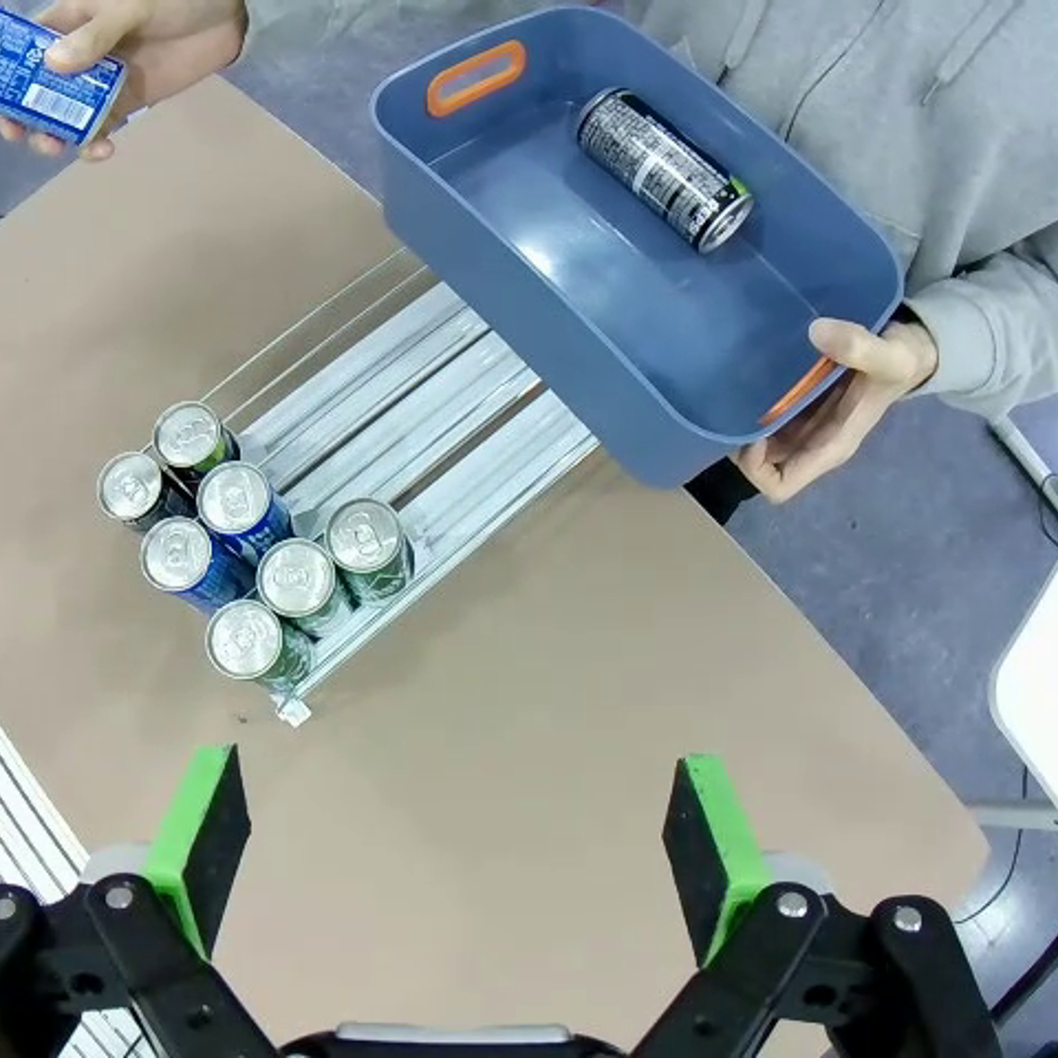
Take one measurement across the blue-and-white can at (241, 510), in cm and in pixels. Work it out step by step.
Actual size ~ 4.8 cm
Edges: (214, 532), (270, 489)
Apparent size = sqrt((270 - 214)**2 + (532 - 489)**2) = 71 px
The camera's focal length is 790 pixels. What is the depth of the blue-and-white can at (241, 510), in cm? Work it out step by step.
Depth = focal length * actual size / apparent size = 790 * 4.8 / 71 = 53.4 cm
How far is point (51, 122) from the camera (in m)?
0.328
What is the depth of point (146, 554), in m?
0.517
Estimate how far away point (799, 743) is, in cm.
61.7
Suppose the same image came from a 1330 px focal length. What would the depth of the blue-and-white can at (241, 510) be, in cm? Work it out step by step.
Depth = focal length * actual size / apparent size = 1330 * 4.8 / 71 = 89.9 cm
